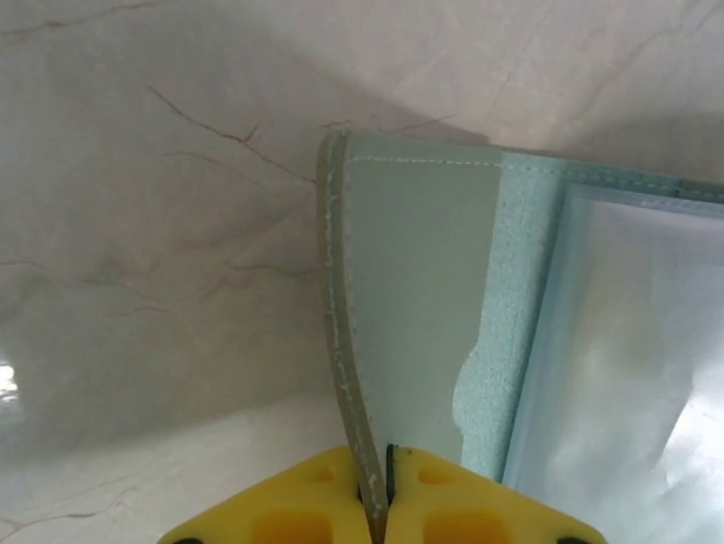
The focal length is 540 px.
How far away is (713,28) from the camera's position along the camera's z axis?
12.0cm

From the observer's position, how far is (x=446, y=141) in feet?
0.34

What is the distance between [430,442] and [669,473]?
0.192ft

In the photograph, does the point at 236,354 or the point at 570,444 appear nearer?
the point at 236,354

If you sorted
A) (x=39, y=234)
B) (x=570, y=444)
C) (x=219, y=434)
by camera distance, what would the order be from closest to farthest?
(x=39, y=234) < (x=219, y=434) < (x=570, y=444)

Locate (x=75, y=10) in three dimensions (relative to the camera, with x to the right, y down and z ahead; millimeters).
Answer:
(-41, -37, 77)

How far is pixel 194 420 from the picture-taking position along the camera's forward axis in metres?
0.10

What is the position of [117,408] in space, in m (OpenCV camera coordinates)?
(-0.044, 0.025, 0.098)

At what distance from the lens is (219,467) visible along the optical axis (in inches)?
4.32

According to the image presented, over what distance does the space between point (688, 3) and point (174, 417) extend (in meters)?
0.14

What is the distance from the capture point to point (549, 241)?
0.12 m

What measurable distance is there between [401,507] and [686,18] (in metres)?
0.12

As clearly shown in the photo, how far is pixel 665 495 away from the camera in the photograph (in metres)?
0.13

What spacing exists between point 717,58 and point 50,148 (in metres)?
0.14

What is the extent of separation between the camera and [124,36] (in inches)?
3.17

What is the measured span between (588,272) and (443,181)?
0.04 metres

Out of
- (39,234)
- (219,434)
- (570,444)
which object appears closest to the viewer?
(39,234)

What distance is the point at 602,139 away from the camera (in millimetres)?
119

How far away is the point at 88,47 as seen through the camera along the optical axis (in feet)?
0.26

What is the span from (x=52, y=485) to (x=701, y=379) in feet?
0.44

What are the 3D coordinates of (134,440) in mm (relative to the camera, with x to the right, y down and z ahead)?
(-43, 31, 101)

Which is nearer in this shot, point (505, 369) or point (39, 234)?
point (39, 234)

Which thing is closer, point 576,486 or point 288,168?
point 288,168
